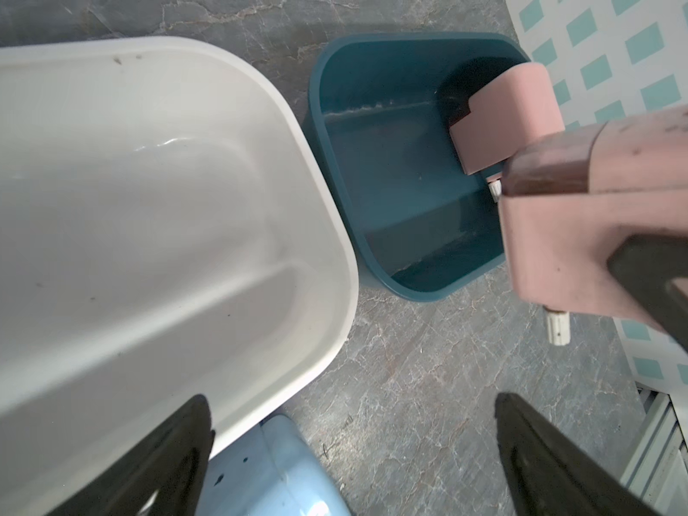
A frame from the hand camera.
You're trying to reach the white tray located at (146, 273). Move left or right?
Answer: left
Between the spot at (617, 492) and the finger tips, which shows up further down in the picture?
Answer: the spot at (617, 492)
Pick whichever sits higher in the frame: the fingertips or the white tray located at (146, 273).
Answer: the white tray located at (146, 273)
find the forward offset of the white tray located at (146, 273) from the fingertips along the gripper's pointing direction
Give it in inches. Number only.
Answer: 3
